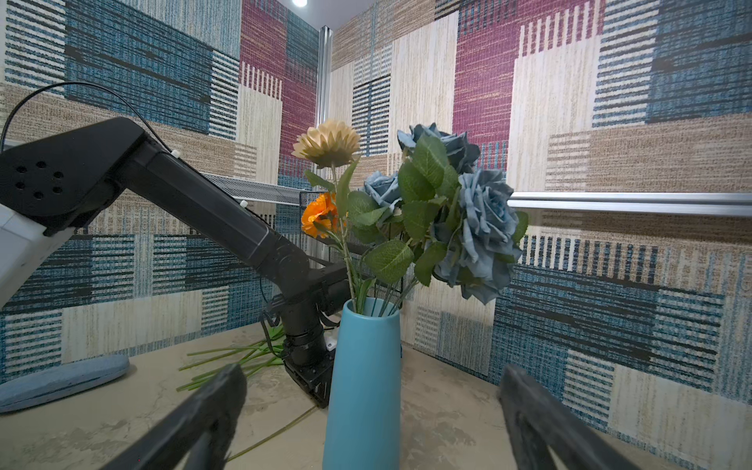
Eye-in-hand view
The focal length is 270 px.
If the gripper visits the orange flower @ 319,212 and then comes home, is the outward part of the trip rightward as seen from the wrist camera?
No
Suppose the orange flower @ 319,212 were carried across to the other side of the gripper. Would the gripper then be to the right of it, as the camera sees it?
No
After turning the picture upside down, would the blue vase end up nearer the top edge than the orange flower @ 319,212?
Yes
